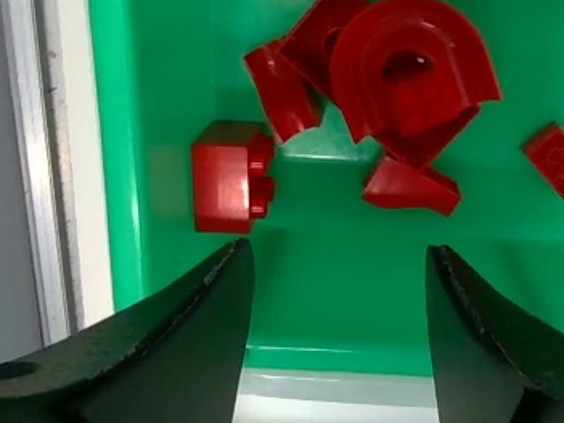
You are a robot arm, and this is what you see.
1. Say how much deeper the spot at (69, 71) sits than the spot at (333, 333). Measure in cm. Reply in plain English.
From the camera, the spot at (69, 71) is more distant than the spot at (333, 333) by 7.1cm.
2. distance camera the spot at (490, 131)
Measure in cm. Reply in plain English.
The distance between the lens and the spot at (490, 131) is 22.4cm.
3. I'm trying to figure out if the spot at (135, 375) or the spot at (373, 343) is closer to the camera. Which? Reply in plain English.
Between the spot at (373, 343) and the spot at (135, 375), the nearer to the camera turns out to be the spot at (135, 375).
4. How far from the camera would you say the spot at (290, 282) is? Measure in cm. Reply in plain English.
The spot at (290, 282) has a depth from the camera of 21.2cm.
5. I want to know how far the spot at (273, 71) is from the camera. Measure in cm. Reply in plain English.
The camera is separated from the spot at (273, 71) by 21.6cm.
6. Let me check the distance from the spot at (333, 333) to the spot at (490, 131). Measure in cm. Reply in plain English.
In the real scene, the spot at (333, 333) and the spot at (490, 131) are separated by 9.7cm, point to point.
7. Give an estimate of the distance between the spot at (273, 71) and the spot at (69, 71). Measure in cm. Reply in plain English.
A straight line from the spot at (273, 71) to the spot at (69, 71) would be 9.1cm long.
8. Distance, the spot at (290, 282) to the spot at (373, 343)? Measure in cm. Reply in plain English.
Taking depth into account, the spot at (290, 282) and the spot at (373, 343) are 4.0cm apart.
